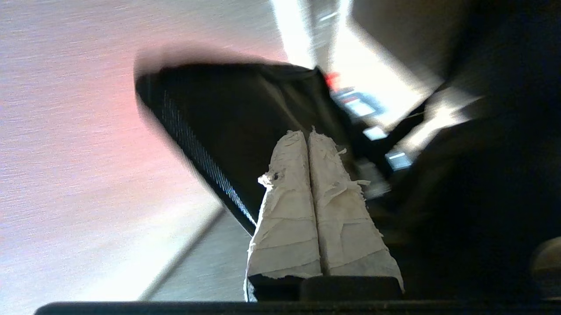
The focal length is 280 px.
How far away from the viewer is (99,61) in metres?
0.16

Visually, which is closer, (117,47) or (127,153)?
(117,47)

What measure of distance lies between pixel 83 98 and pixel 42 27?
51 millimetres

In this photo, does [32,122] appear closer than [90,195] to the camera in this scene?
Yes

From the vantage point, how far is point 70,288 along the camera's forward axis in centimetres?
35.7

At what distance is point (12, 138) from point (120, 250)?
304 millimetres

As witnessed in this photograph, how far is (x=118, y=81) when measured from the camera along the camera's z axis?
0.18 metres

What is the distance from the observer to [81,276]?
35.8cm

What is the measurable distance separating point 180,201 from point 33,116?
33.1 centimetres

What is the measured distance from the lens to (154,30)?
17.7 cm

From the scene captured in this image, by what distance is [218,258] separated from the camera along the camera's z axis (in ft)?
2.64

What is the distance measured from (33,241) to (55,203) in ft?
0.15

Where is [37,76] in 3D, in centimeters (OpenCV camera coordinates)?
(-12.2, -4.2, 13.8)

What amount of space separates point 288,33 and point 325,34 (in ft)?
0.39

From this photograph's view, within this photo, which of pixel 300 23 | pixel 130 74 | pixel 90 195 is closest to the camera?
pixel 130 74

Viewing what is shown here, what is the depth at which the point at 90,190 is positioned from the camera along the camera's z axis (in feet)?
0.79

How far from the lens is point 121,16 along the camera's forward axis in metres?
0.15

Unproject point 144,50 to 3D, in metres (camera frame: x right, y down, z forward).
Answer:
(-0.090, -0.071, 0.182)

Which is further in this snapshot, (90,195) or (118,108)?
(90,195)

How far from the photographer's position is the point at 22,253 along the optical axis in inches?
8.92

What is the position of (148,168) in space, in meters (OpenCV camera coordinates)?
(-0.142, 0.009, 0.300)

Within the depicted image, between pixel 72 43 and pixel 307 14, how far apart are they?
0.26 m

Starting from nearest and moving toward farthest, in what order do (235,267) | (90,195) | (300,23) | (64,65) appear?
(64,65) → (90,195) → (300,23) → (235,267)
